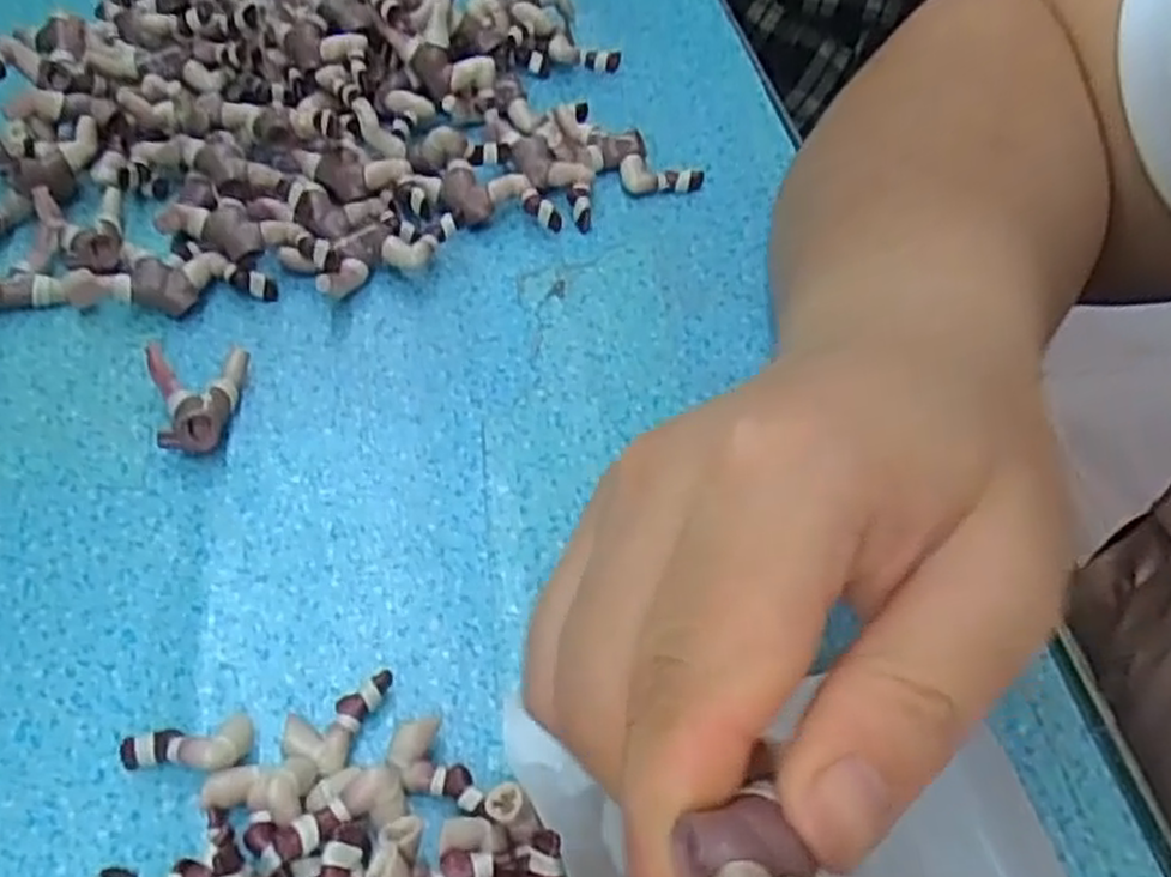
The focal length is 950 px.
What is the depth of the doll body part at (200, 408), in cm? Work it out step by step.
Edges: (159, 346), (160, 448)
True span ~ 2.9 cm
Span in the image = sqrt((160 - 159)**2 + (448 - 346)**2) = 102 px
Distance = focal length * true span / span in the image = 950 * 2.9 / 102 = 27.0 cm
